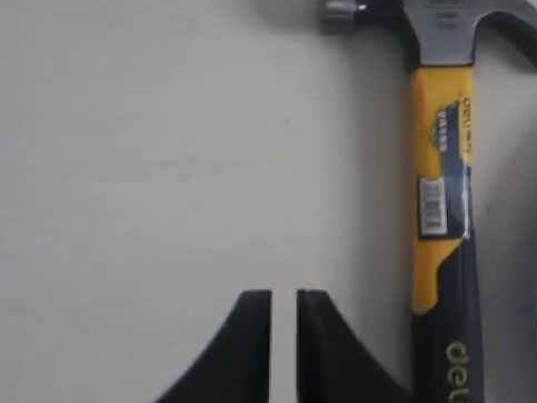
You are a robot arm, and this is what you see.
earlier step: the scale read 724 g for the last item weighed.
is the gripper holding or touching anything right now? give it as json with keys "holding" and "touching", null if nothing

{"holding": null, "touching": null}

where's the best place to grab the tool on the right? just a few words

around the middle of the handle

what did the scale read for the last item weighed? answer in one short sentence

the scale read 724 g.

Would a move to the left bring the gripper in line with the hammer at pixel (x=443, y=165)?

no

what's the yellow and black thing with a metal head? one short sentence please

it's a claw hammer.

